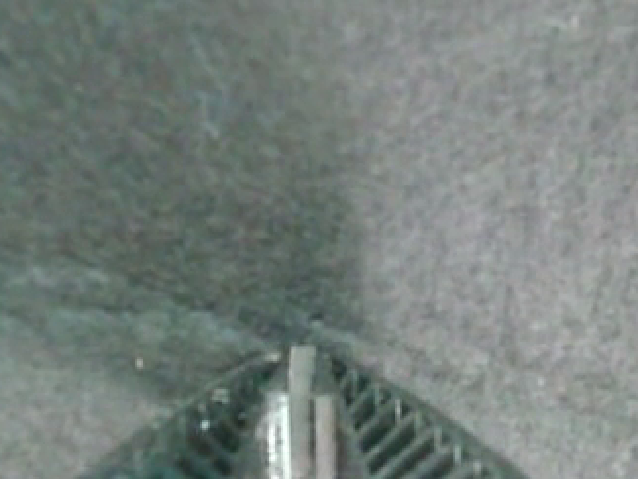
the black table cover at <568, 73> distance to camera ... 15 centimetres
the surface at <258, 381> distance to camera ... 13 centimetres
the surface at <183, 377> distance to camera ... 16 centimetres
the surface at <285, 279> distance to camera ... 16 centimetres
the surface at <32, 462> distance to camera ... 17 centimetres
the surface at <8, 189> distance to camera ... 16 centimetres
